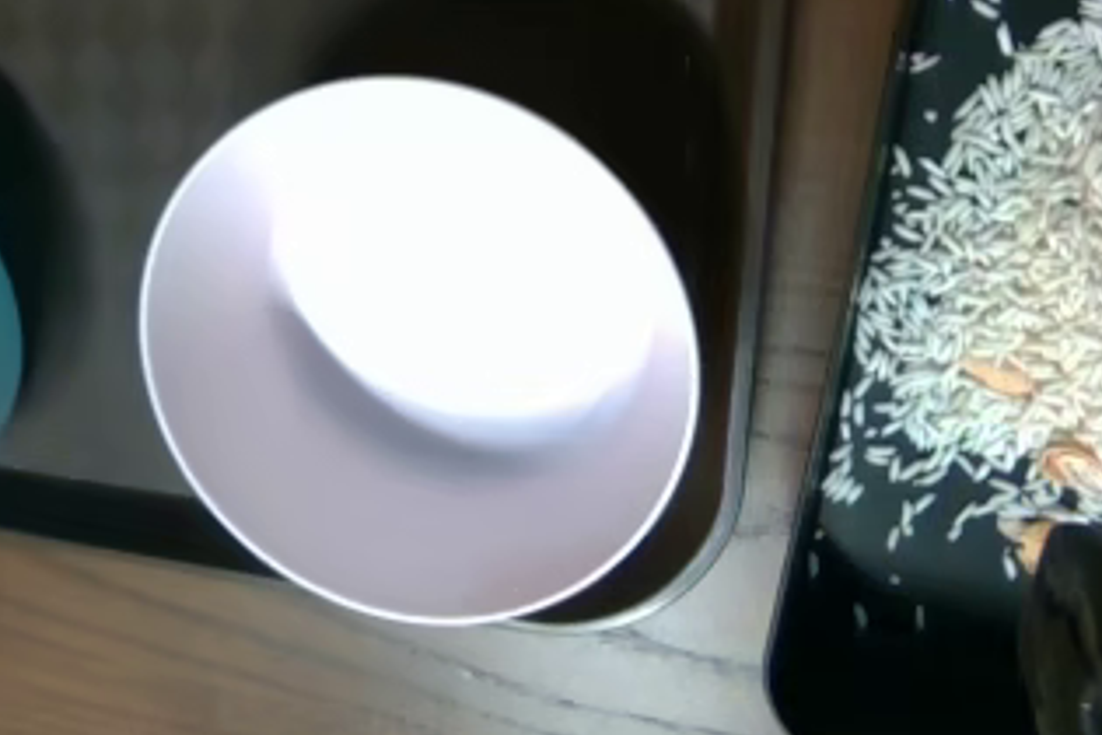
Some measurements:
**The white bowl width? In centimeters, please. Round it. Just the number.**
12

**What distance separates the white bowl from the camera? In centimeters, please. Round it. Just the number.**
28

